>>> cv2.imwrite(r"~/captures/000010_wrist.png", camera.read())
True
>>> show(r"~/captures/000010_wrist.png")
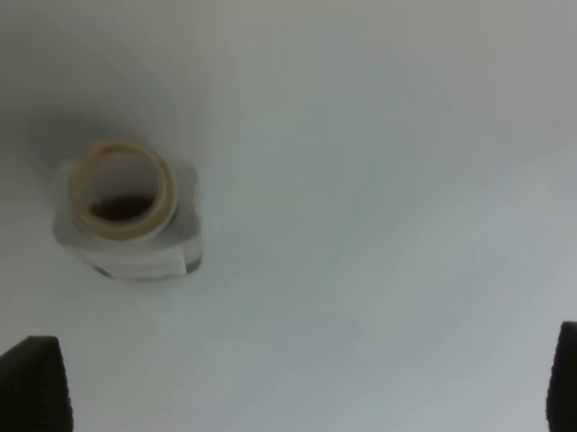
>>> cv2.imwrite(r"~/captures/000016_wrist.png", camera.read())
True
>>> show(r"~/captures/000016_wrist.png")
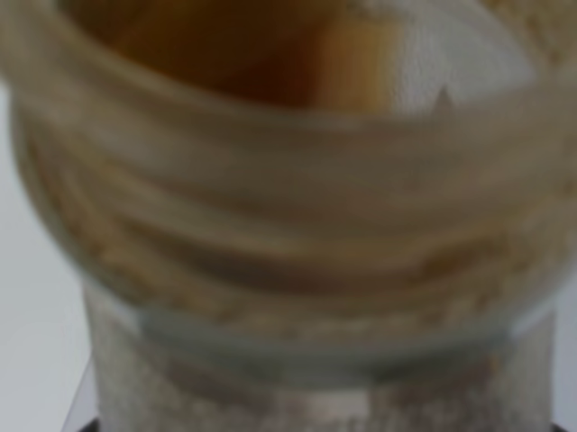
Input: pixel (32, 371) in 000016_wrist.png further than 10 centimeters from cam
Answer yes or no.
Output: Yes.
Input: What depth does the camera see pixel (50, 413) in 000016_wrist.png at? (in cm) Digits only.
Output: 31.1
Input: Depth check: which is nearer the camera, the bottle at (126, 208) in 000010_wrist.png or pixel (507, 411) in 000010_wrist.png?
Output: bottle at (126, 208) in 000010_wrist.png
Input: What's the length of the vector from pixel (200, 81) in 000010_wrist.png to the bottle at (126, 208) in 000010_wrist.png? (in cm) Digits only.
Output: 17.7
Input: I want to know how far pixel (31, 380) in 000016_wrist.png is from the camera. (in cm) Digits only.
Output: 28.2
